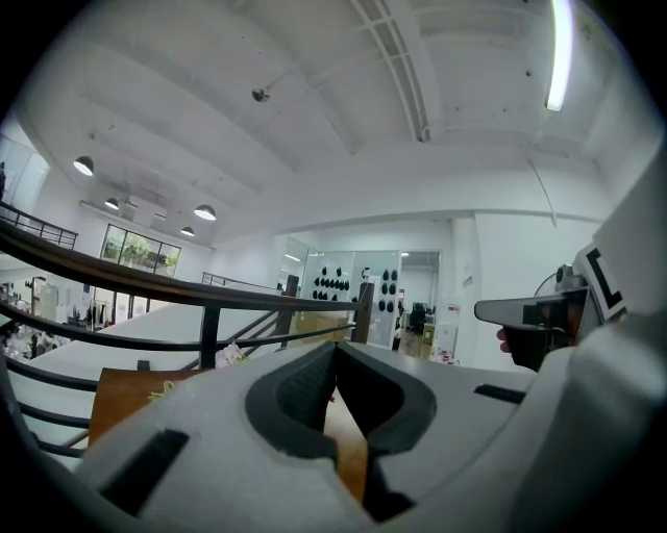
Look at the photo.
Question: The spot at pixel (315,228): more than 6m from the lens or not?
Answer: No.

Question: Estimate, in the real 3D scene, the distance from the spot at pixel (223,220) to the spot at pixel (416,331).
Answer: Approximately 7.22m.

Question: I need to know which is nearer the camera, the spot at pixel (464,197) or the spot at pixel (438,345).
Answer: The spot at pixel (464,197).

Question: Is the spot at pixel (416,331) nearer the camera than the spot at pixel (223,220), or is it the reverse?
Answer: The spot at pixel (416,331).

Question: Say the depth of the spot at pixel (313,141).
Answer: Approximately 2.49m.

